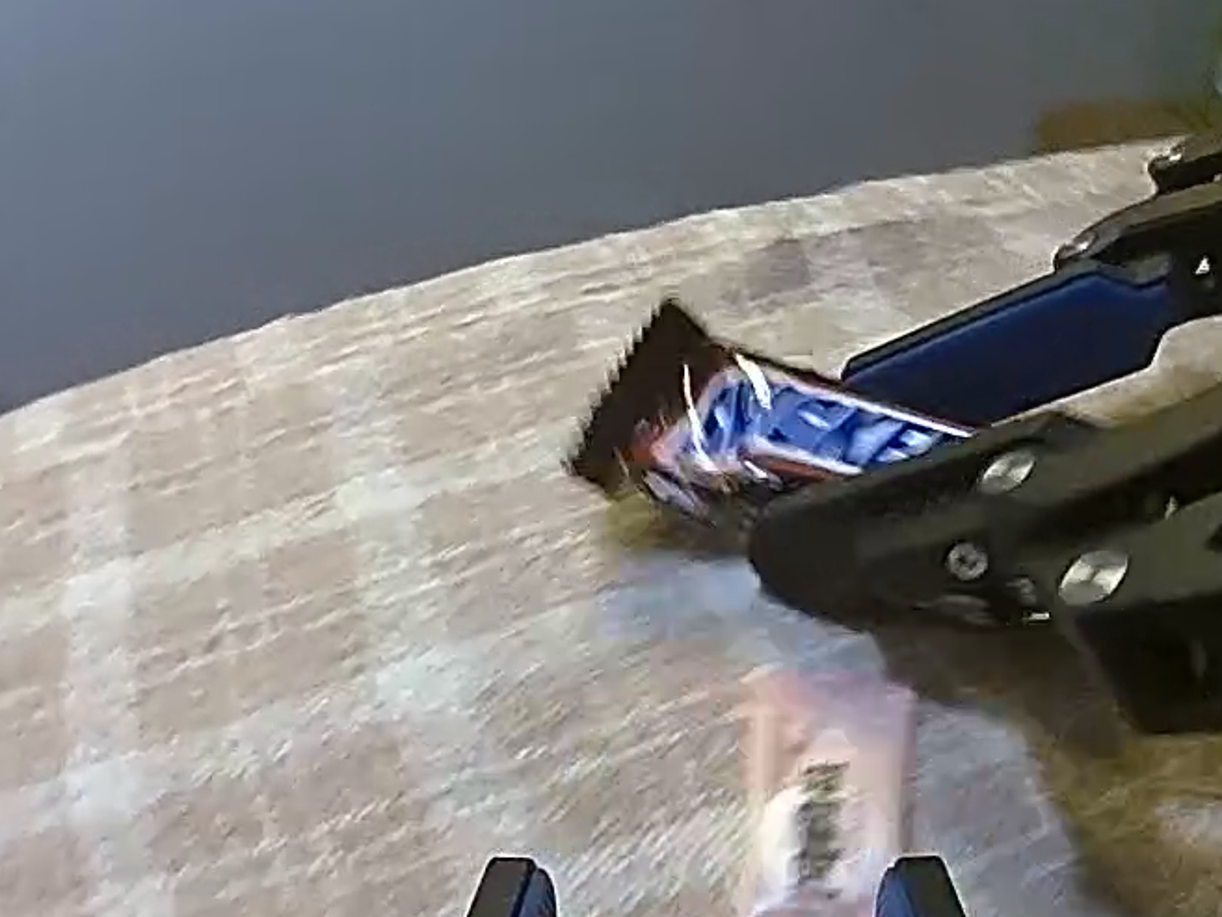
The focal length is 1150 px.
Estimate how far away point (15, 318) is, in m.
0.54
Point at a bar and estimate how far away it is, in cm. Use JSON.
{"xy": [739, 439], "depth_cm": 16.7}
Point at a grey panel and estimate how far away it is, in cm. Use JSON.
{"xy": [365, 12], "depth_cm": 51.8}
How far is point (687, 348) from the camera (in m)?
0.18
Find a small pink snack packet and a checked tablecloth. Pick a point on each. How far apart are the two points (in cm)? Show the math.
Small pink snack packet: pixel (813, 828), depth ≈ 14.6 cm
Checked tablecloth: pixel (88, 757), depth ≈ 14.8 cm
Gap across the image ≈ 10.4 cm
Depth gap = 14.8 - 14.6 = 0.2 cm
Distance = sqrt(gap across the image^2 + depth gap^2) = sqrt(10.4^2 + 0.2^2) = 10.4 cm
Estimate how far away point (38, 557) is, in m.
0.17
